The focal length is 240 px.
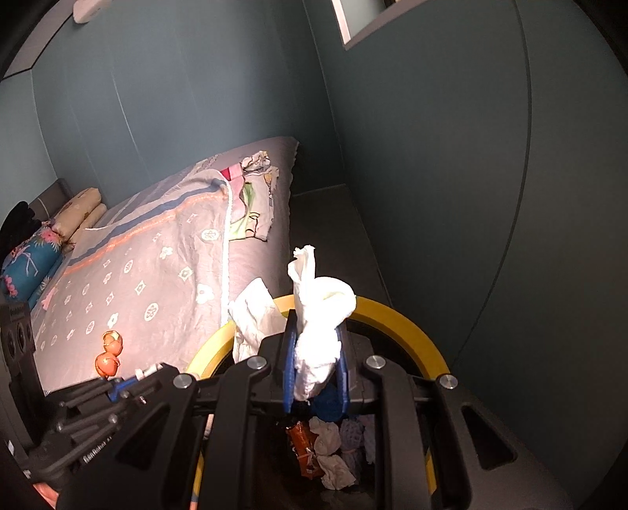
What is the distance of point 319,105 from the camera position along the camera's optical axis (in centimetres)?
133.4

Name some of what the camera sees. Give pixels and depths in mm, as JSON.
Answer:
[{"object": "dark floor strip", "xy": [330, 227], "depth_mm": 1330}, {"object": "orange wrapper", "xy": [300, 439], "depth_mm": 314}, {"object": "bin", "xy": [400, 317], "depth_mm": 223}]

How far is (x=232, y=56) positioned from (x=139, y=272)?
141.0cm

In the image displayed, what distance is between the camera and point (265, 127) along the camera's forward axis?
1411 millimetres

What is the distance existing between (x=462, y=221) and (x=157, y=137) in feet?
6.237

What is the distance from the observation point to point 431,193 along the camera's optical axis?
35.0 centimetres

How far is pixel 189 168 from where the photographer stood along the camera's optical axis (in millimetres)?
1440

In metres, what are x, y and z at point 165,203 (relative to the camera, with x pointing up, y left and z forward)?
(0.203, 0.580, 0.789)

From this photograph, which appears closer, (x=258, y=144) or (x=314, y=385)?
(x=314, y=385)

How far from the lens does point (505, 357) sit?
0.192 meters

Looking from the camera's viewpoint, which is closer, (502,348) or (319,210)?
(502,348)

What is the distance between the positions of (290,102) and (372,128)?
991 mm

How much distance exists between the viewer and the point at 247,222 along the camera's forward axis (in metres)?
0.576

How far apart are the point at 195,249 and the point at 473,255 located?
0.525 meters

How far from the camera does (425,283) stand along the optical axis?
468 mm

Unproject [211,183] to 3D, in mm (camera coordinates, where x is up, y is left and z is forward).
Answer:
(252, 359, 759)

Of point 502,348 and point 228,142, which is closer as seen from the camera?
point 502,348

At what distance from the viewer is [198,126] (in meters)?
1.344
